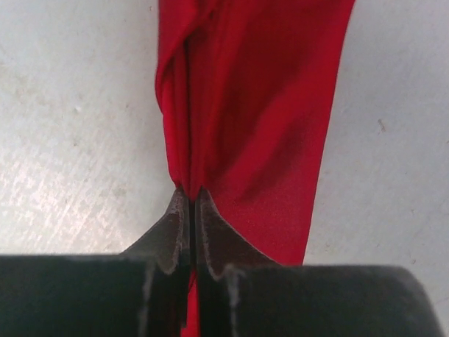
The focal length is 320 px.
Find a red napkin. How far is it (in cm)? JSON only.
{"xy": [251, 35], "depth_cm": 14.0}
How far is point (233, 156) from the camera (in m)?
0.151
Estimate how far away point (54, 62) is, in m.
0.134
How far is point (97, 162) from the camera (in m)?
0.146
